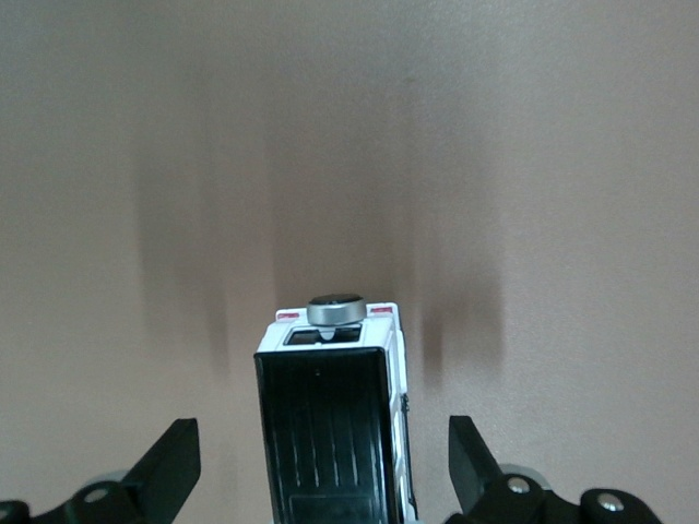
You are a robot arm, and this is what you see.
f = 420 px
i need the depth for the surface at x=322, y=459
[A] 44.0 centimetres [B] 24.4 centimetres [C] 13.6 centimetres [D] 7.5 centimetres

C

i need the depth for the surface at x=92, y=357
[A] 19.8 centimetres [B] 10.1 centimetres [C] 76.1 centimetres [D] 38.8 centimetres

A

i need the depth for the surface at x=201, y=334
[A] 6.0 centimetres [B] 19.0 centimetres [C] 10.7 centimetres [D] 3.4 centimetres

B

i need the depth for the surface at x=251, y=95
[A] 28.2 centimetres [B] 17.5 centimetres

B

